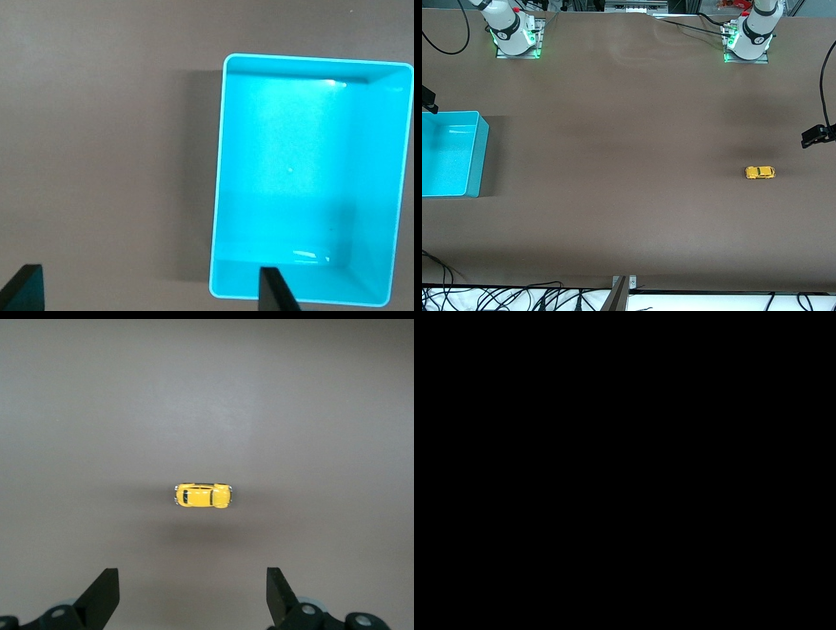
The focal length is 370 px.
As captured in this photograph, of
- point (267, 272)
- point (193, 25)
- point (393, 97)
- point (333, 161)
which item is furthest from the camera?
point (333, 161)

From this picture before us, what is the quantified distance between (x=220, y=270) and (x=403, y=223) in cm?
30.1

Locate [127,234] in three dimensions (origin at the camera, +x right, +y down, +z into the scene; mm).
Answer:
(-129, 125, 587)

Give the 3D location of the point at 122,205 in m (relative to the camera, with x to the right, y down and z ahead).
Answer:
(-0.135, 0.079, 0.580)

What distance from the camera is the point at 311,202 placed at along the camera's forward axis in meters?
0.59

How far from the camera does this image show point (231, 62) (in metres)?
0.49

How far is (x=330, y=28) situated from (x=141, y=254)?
1.499 ft

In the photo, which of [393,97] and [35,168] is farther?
[35,168]

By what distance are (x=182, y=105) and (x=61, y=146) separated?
0.663ft

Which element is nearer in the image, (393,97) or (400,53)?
(393,97)

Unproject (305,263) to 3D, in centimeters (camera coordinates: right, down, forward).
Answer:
(15.4, 17.0, 60.1)

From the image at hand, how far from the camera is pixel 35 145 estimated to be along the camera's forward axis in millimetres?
561

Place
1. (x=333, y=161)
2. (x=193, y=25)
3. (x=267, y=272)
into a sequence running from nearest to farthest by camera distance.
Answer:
(x=267, y=272) → (x=193, y=25) → (x=333, y=161)

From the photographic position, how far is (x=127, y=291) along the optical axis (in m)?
0.60

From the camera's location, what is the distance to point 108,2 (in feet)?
1.76

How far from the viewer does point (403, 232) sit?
60.8cm

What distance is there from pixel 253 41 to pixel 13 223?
47.6 centimetres

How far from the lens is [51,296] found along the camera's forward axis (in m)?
0.59

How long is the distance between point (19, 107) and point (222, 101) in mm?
325

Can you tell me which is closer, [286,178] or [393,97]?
[393,97]

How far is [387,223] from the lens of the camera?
50.5 centimetres

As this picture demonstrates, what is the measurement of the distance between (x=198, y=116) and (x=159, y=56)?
0.358 feet

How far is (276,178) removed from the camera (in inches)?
23.05
